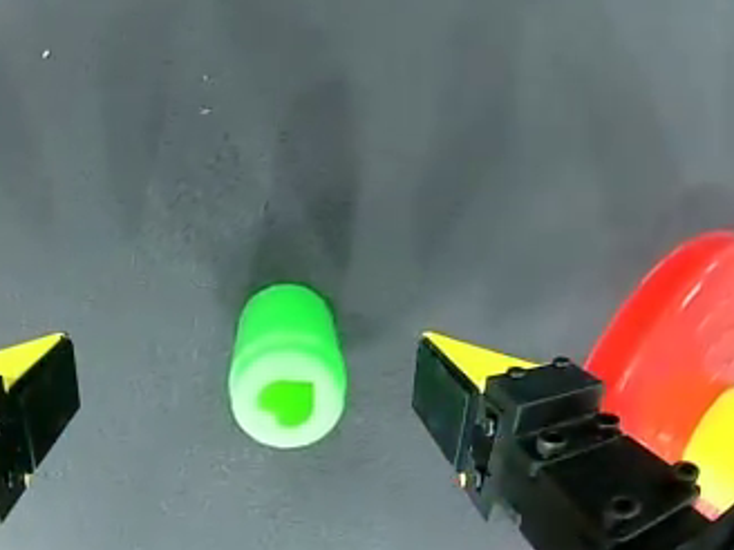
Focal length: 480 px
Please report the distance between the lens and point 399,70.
13.1 centimetres

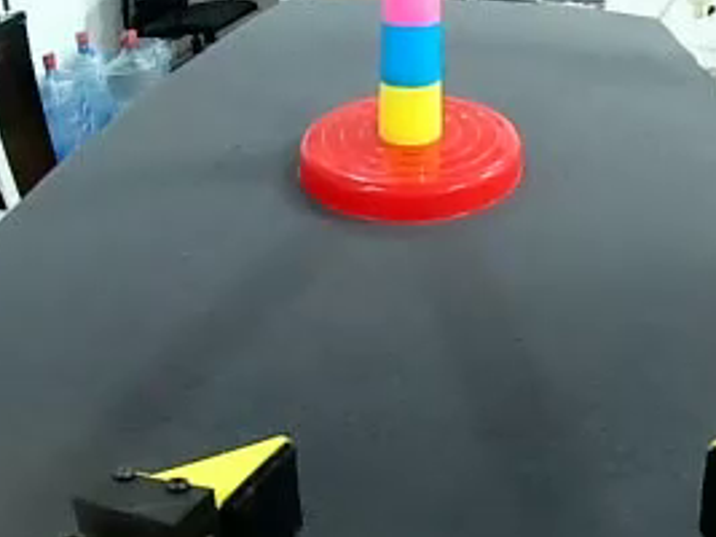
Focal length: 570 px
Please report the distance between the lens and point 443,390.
25.8 centimetres

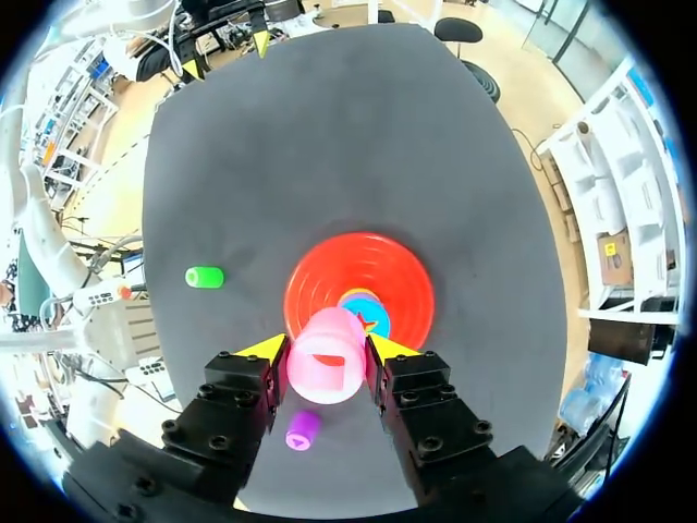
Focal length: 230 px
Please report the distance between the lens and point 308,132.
29.4 centimetres

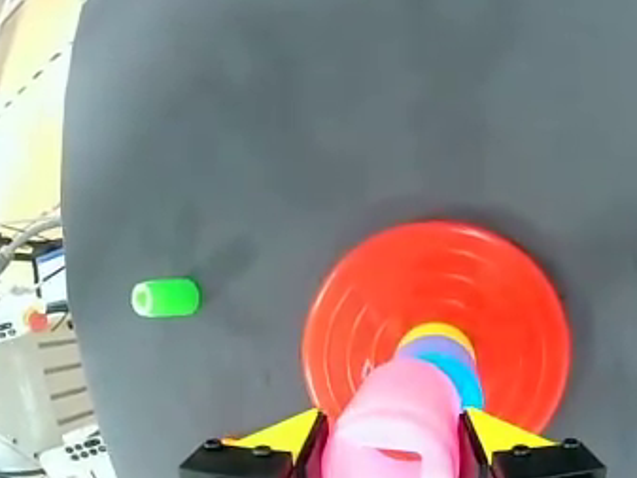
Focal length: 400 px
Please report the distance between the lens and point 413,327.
22.5 centimetres

